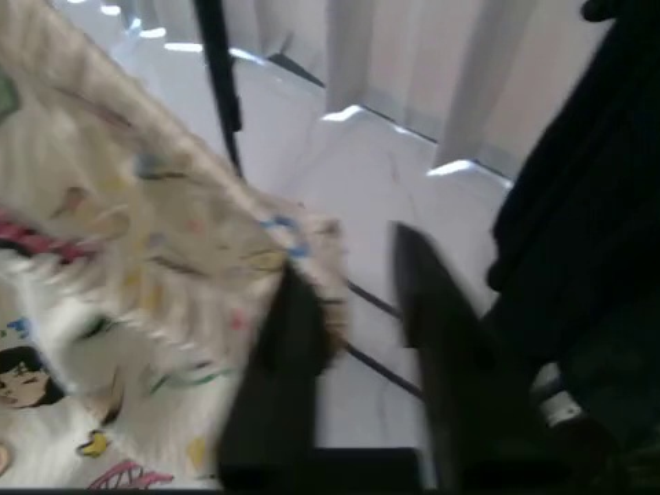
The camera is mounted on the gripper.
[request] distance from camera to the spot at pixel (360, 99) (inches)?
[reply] 58.5 inches
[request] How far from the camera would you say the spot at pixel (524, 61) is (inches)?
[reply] 43.5 inches
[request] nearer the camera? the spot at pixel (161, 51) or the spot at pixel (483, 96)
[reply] The spot at pixel (483, 96)
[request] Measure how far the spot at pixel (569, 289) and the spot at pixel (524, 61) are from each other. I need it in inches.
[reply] 32.7 inches
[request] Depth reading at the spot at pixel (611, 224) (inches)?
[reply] 16.7 inches
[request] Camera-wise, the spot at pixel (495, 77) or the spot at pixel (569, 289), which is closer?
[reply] The spot at pixel (569, 289)
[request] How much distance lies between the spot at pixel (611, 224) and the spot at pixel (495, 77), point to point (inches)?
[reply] 34.7 inches
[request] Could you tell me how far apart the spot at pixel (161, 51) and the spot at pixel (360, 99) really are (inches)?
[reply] 31.9 inches
